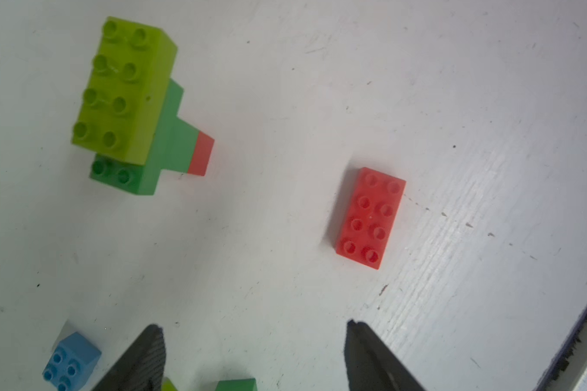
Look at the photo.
1. If columns are counted from the image's left edge, is the red oblong studded plastic brick @ [379, 189]'s column number minus the lime oblong brick @ [123, 96]'s positive or negative?
Positive.
2. Which direction, as seen by the camera, would carry the small blue square brick @ [74, 358] toward the red oblong studded plastic brick @ [379, 189] rather than away from it: right or left?
Right.
3. First claim: the red oblong studded plastic brick @ [379, 189] is closer to the camera than the lime oblong brick @ [123, 96]. Second claim: the lime oblong brick @ [123, 96] is closer to the camera than the red oblong studded plastic brick @ [379, 189]. Which should be accepted, the second claim or the first claim?
The second claim.
4. In standard image coordinates, is the x value of the lime oblong brick @ [123, 96] greater than half the image width?
No.
5. Would tapping the small blue square brick @ [74, 358] from the right move it closer to the middle of the image?
No.
